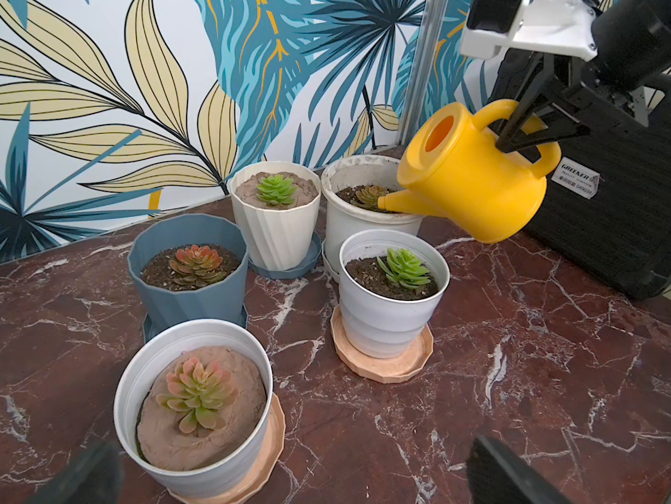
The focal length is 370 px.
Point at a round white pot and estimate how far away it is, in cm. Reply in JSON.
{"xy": [277, 230], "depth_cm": 51.5}
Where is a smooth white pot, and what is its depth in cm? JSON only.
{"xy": [204, 482], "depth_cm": 28.5}
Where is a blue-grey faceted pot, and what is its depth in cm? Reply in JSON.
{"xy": [172, 307], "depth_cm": 39.0}
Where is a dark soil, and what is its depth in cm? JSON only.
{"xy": [365, 271], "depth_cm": 47.5}
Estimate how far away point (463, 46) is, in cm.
29.0
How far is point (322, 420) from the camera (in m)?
0.419
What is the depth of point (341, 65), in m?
0.792
